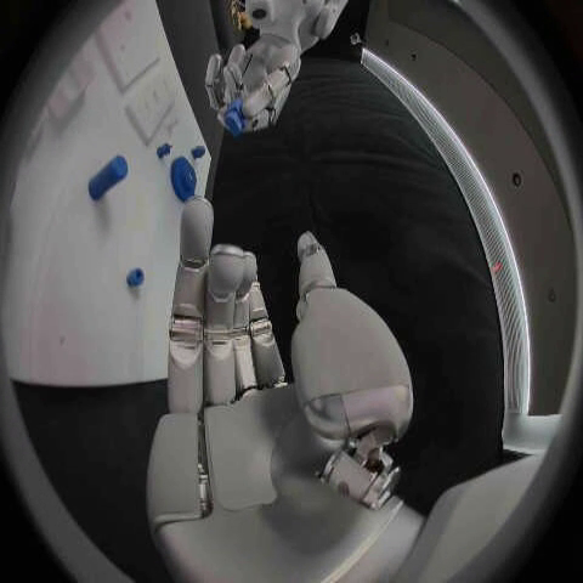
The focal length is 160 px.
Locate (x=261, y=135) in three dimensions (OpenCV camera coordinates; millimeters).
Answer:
(-189, -900, 979)

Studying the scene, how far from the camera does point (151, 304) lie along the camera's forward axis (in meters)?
0.159

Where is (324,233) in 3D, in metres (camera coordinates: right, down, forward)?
(0.177, -0.216, 0.752)

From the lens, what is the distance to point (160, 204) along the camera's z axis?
0.582ft

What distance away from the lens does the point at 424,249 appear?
0.703 m

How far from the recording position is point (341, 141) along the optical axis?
0.921m

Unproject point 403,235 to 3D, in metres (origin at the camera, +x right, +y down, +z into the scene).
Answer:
(0.622, -0.238, 0.730)

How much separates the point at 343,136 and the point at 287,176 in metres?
0.539

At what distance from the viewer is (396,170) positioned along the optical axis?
852 mm

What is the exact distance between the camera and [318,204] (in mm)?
795

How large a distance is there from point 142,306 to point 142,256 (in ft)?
0.154

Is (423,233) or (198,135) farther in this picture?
(423,233)

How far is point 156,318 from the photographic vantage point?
0.165m

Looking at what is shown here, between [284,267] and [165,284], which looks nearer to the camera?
[165,284]

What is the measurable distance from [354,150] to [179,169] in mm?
1111

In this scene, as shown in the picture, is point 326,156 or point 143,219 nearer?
point 143,219

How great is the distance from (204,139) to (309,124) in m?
1.040

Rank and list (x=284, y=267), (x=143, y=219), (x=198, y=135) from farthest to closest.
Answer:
(x=284, y=267)
(x=198, y=135)
(x=143, y=219)

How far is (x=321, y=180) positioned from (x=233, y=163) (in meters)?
0.576

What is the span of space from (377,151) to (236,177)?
0.975 m

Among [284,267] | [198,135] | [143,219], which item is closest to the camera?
[143,219]

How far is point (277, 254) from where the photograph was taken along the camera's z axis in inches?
29.33

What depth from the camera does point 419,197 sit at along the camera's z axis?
2.614ft
